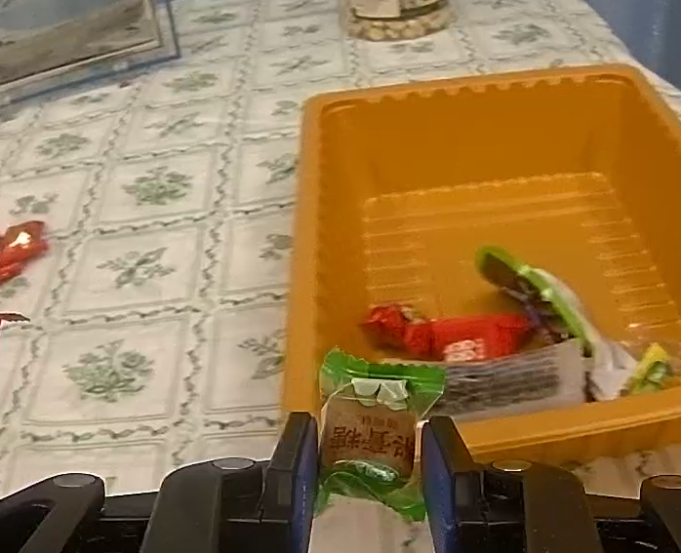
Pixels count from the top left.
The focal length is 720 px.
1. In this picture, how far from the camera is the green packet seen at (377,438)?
142 mm
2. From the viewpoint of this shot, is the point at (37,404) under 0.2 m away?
no
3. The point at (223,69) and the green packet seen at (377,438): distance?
562 mm
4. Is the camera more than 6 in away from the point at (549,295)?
yes
